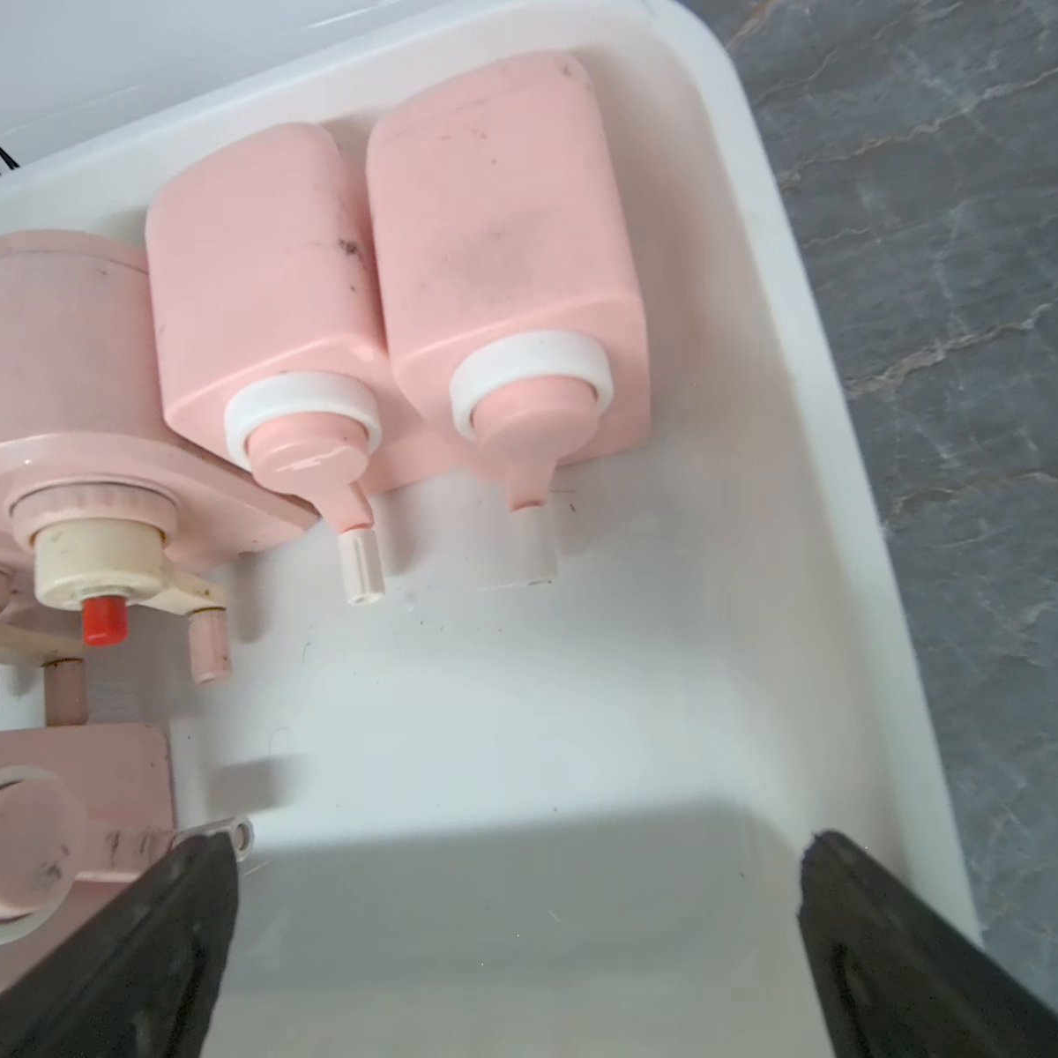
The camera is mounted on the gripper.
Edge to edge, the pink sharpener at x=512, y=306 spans 5.0 centimeters.
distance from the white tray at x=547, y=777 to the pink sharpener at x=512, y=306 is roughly 11.9 centimeters
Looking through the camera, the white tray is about 16.7 centimeters away.
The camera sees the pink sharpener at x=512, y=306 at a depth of 11.3 centimeters.
